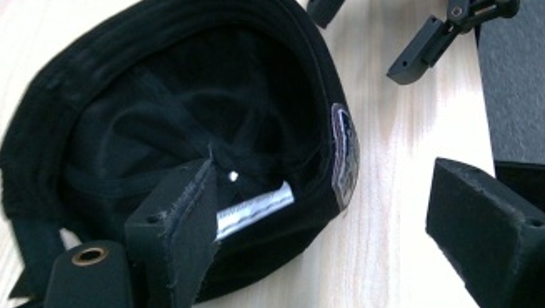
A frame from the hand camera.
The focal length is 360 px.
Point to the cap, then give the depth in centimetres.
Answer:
(189, 102), 25.1 cm
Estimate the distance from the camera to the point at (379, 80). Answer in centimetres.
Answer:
26.2
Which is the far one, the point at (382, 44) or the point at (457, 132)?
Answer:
point at (382, 44)
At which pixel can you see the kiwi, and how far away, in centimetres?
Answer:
Not in this picture
